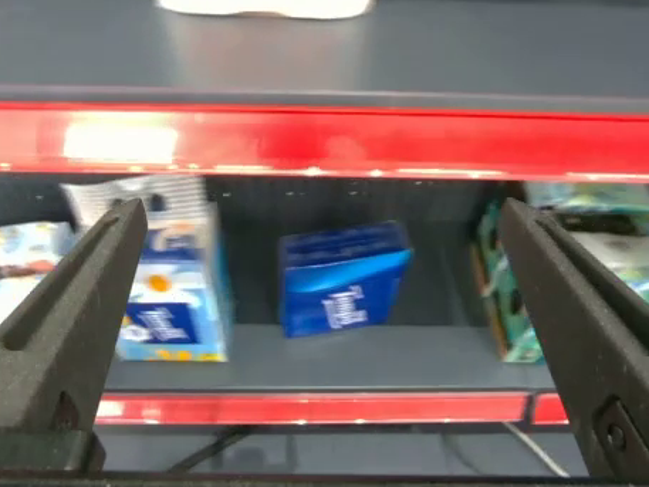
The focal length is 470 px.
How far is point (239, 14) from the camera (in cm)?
34.3
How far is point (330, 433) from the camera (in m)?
0.944
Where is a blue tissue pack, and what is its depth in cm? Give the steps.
Position in the image: (345, 273)
Opposite edges: (280, 288), (405, 270)
Size in the image = √((405 − 280)² + (288 − 270)²) = 126 px
True size ≈ 15.4 cm
Distance from the camera = focal length × true size / size in the image = 470 × 15.4 / 126 = 57.4 cm
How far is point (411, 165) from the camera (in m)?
0.277
